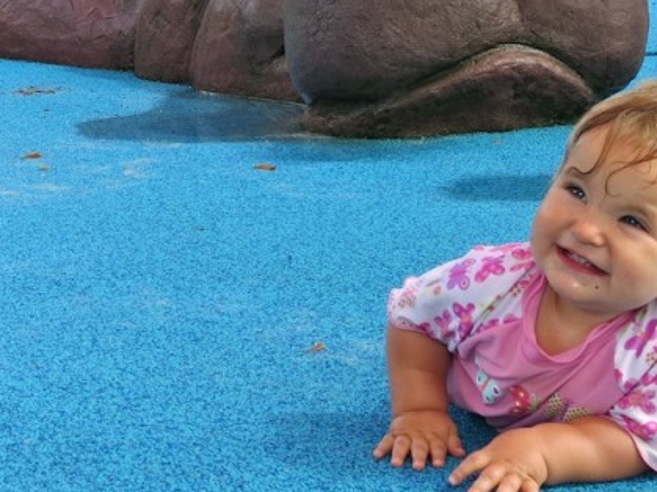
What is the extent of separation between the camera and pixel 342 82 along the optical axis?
3.57 metres

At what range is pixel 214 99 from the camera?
13.6 ft

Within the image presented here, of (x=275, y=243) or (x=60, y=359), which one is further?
(x=275, y=243)

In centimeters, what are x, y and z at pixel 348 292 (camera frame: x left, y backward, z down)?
(-3, -251, 8)

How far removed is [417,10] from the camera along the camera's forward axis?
3409 millimetres

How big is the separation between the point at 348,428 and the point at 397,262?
2.43 feet

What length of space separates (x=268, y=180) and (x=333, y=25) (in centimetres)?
45

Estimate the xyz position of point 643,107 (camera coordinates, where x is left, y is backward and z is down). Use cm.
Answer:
(-38, -182, -17)

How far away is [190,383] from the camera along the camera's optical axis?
6.87ft

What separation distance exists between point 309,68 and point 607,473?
192 cm

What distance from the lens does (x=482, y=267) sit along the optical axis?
6.45 ft

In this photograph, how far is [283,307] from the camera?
7.96ft

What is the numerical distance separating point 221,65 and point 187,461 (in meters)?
2.42

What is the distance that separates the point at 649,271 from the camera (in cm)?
181

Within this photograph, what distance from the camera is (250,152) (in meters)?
3.54

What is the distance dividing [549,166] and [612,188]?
1.61 meters

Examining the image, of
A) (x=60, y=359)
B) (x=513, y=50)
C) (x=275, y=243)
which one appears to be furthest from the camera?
(x=513, y=50)

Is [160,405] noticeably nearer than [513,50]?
Yes

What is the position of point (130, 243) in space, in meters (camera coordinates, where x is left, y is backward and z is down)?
(0.37, -2.77, 0.00)

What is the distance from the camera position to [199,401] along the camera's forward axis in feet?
6.65

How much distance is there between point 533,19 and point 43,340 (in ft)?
5.66

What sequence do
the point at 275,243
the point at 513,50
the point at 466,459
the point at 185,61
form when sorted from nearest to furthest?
1. the point at 466,459
2. the point at 275,243
3. the point at 513,50
4. the point at 185,61
